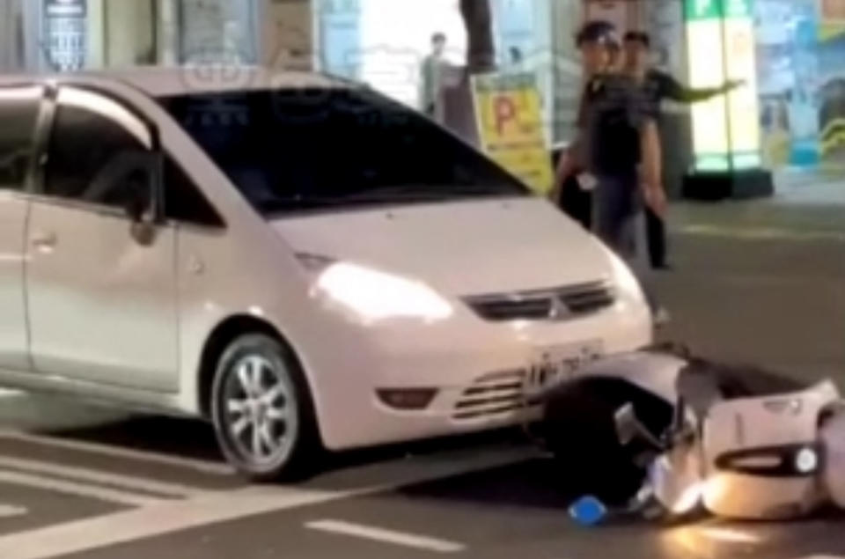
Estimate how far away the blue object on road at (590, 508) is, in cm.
873.4
